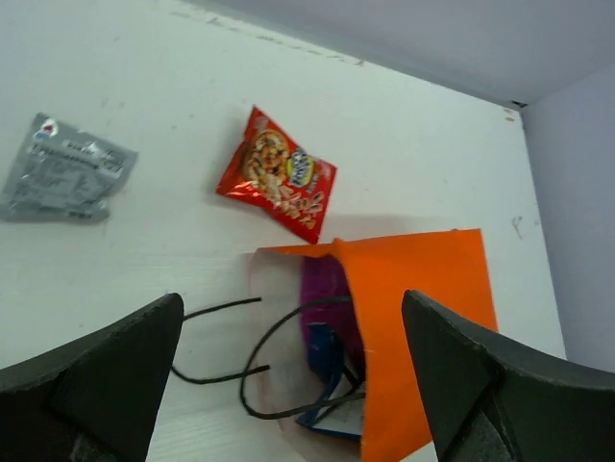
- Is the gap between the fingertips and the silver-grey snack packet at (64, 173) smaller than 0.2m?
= no
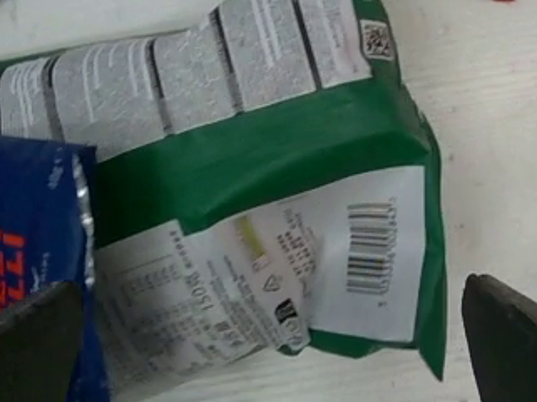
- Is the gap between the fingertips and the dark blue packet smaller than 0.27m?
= yes
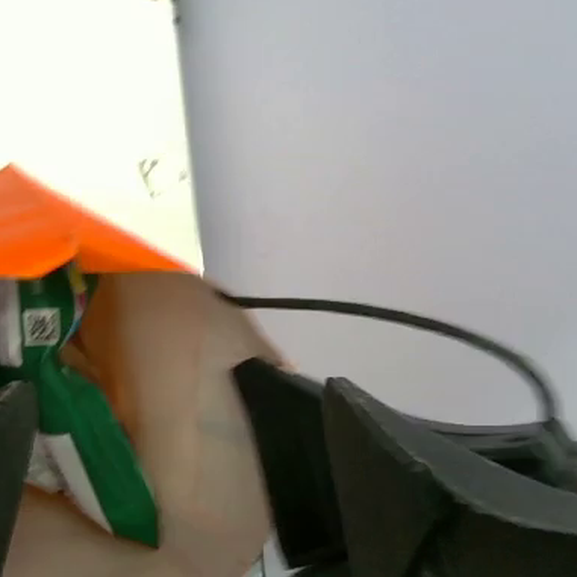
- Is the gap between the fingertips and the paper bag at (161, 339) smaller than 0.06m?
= no
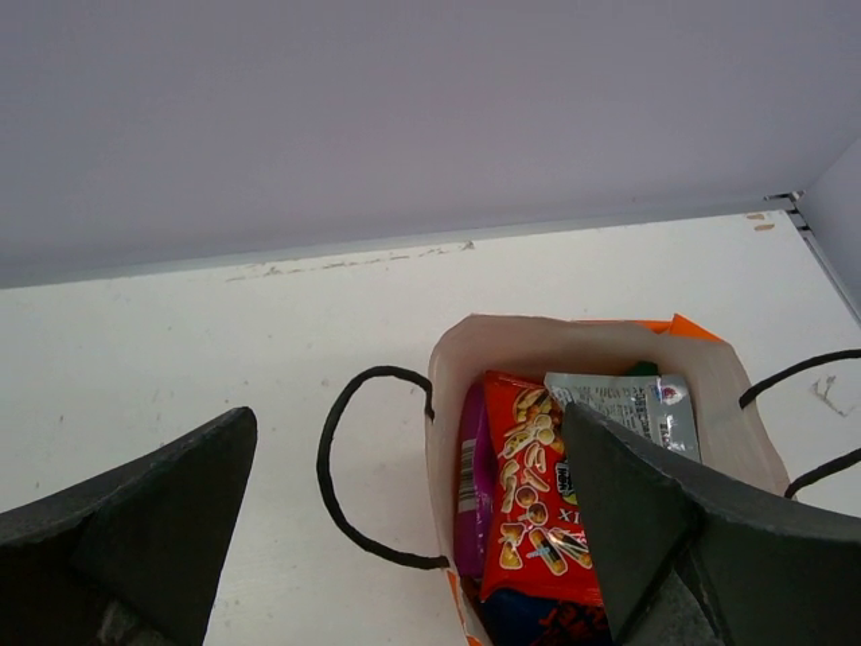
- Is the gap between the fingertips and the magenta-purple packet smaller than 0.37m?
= yes
